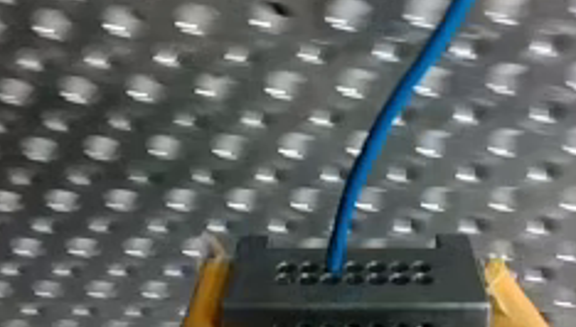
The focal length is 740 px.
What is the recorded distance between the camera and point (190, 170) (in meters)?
0.229

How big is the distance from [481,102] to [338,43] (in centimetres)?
4.2

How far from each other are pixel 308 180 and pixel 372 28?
2.13 inches

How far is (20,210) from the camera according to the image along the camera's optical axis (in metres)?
0.251

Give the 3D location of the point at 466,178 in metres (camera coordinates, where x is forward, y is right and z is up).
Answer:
(0.212, 0.052, -0.004)

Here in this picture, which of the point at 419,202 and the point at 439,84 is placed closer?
the point at 439,84

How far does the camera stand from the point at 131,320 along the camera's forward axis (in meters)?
0.276

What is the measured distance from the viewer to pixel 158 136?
0.732ft

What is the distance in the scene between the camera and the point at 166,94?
0.214 m

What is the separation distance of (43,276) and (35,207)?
1.29 inches

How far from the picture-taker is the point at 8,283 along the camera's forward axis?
0.275 m

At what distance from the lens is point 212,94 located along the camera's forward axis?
0.690ft

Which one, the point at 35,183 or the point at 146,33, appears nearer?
the point at 146,33

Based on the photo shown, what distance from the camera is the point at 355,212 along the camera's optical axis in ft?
0.745

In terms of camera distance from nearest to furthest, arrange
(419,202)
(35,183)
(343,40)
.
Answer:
(343,40)
(419,202)
(35,183)

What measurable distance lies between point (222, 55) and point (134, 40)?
0.080 feet

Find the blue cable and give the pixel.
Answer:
(429,60)

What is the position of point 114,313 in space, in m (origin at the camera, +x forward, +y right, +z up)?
(0.274, -0.063, -0.055)
